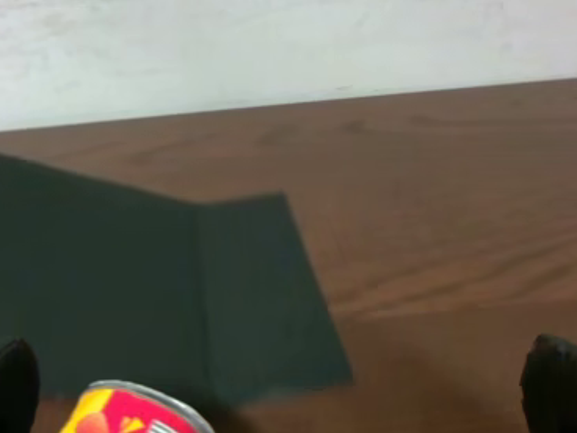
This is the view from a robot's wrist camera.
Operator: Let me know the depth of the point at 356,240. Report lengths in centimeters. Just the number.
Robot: 38.5
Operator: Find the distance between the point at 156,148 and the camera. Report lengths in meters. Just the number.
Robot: 0.533
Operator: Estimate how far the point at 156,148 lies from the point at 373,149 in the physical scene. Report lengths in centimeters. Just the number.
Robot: 22.7
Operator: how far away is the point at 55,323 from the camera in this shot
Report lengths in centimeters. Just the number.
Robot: 33.5
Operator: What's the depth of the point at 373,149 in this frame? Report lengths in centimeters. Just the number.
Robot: 49.7
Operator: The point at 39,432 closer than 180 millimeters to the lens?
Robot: No.
